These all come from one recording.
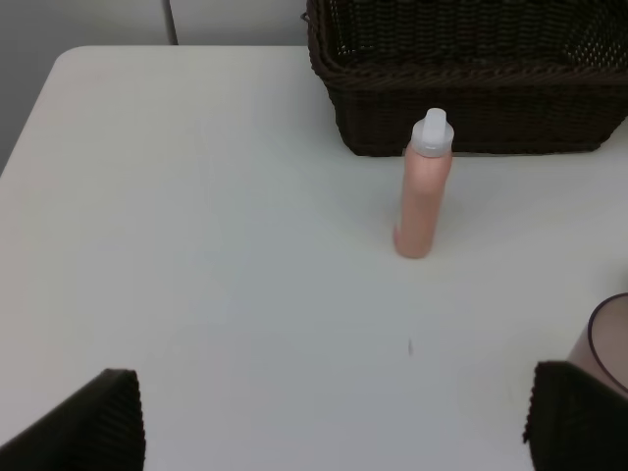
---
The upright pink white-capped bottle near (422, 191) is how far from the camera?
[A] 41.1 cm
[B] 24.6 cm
[A] 41.1 cm
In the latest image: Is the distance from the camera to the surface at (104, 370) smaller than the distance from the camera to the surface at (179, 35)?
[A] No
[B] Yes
[B] Yes
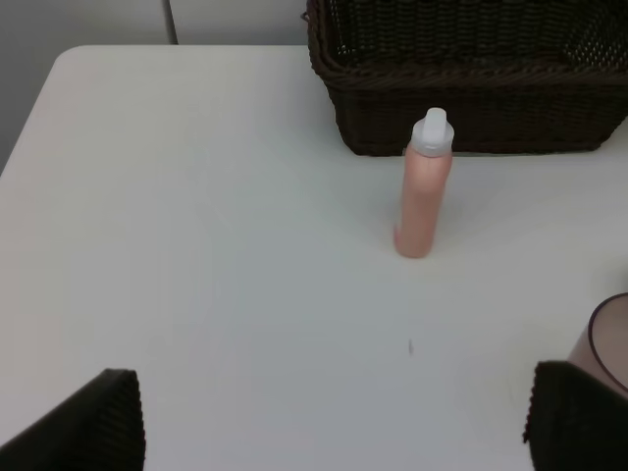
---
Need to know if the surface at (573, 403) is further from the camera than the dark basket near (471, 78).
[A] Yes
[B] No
[B] No
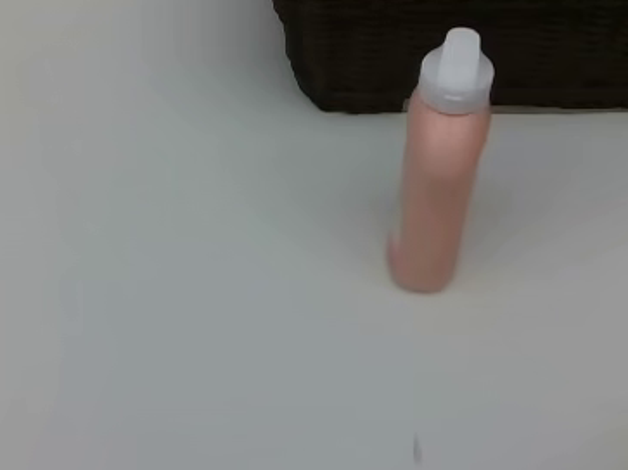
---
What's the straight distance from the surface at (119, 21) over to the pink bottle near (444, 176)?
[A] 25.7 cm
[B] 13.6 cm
[A] 25.7 cm
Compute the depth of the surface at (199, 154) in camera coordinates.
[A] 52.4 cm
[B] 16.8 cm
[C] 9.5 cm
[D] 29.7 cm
[A] 52.4 cm
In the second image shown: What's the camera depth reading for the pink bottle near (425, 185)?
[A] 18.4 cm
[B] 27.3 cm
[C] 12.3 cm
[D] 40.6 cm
[D] 40.6 cm
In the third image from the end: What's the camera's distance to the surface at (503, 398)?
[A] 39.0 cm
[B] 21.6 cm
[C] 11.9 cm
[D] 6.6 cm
[A] 39.0 cm
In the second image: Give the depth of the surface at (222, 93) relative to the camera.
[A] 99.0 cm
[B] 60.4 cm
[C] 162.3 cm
[B] 60.4 cm
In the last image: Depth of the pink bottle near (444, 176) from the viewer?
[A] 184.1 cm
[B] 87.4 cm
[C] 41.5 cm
[C] 41.5 cm
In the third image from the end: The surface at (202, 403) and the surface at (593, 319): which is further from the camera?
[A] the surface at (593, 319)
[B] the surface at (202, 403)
[B] the surface at (202, 403)
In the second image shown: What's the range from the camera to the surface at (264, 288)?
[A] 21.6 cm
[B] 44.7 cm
[B] 44.7 cm
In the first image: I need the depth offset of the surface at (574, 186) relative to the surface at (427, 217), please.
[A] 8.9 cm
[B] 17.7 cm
[A] 8.9 cm
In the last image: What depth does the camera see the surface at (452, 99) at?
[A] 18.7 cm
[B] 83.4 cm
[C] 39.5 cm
[C] 39.5 cm
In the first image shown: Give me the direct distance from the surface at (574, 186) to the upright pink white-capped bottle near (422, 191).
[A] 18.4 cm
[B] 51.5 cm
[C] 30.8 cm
[A] 18.4 cm
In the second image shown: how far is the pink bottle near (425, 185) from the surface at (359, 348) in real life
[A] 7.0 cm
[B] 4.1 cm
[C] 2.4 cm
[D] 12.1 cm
[D] 12.1 cm
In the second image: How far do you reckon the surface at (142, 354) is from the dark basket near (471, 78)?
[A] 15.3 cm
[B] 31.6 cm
[B] 31.6 cm
